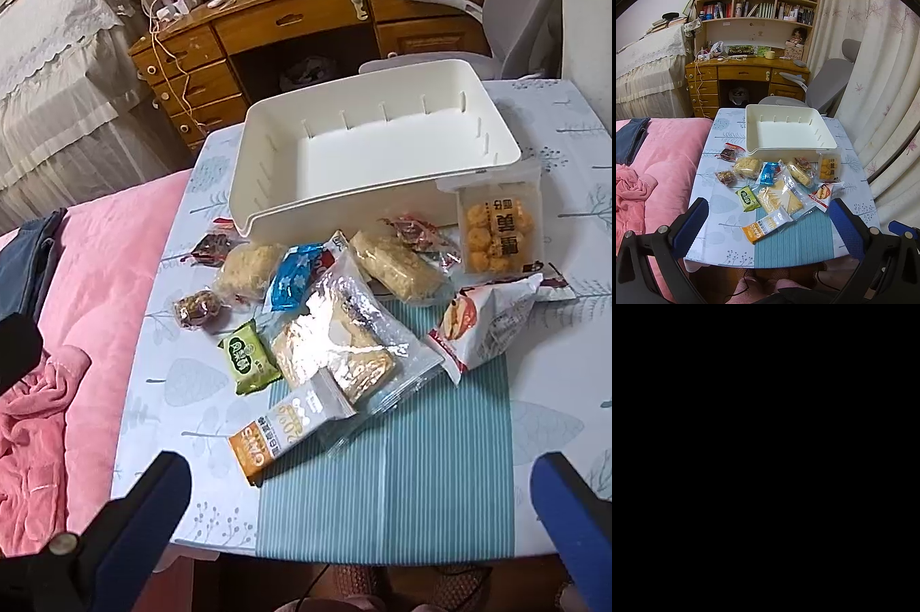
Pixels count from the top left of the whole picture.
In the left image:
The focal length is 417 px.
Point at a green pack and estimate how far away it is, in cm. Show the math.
Location: (249, 357)
Edge pixels: (228, 369), (268, 349)
Span in the image = sqrt((268 - 228)^2 + (369 - 349)^2) = 45 px
Actual span ≈ 4.7 cm
Depth = focal length * actual span / span in the image = 417 * 4.7 / 45 = 43.6 cm
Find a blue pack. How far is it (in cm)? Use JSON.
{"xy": [295, 275], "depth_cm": 40.8}
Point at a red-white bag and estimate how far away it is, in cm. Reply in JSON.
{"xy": [486, 320], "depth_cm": 32.7}
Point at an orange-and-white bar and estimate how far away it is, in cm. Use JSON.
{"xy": [288, 422], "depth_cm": 36.2}
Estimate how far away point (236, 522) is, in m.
0.36
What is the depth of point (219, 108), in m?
1.33
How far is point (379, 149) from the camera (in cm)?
54.5
